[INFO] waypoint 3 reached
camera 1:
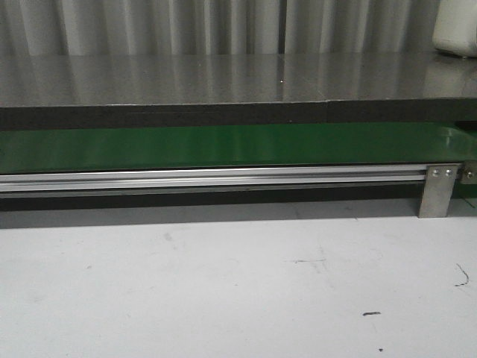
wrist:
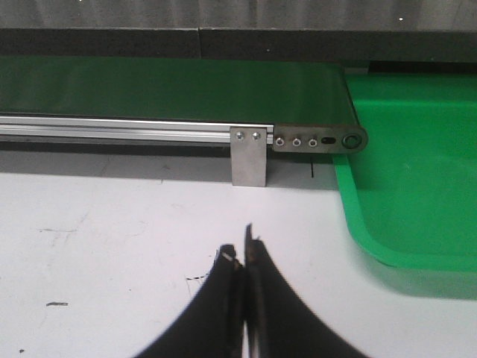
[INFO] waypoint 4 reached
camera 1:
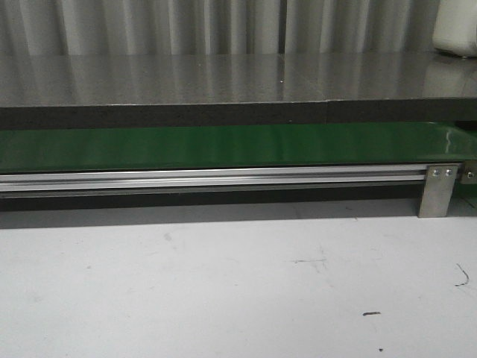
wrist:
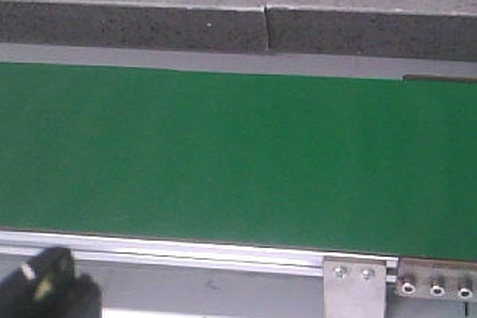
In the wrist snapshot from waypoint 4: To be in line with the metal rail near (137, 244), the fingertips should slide 9.7 centimeters left.
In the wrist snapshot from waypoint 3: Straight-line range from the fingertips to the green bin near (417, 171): 32.2 centimeters.
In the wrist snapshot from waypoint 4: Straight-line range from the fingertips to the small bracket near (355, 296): 28.9 centimeters.
